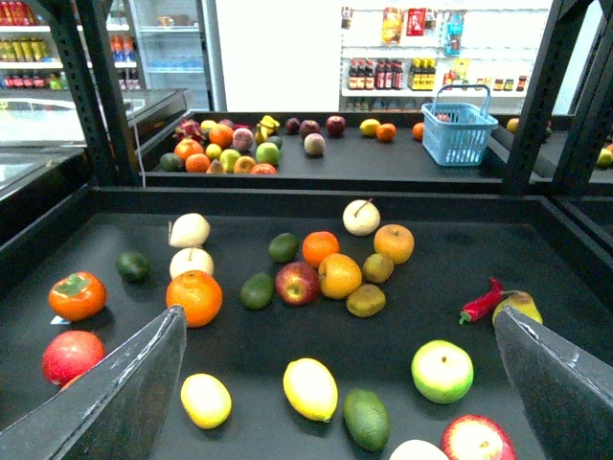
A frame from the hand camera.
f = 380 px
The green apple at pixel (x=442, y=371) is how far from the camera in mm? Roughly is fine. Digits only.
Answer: 522
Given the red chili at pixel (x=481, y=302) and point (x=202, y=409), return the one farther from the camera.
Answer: red chili at pixel (x=481, y=302)
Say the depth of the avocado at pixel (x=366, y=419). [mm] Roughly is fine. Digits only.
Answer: 480
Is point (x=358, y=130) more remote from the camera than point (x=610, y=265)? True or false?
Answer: true
